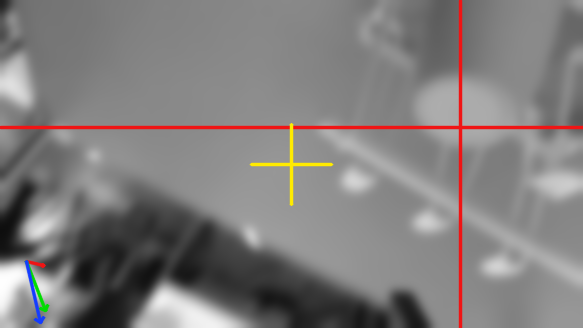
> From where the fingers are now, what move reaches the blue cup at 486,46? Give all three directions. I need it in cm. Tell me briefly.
Approximately 10.8 centimeters right, 10.8 centimeters up and 6.2 centimeters forward.
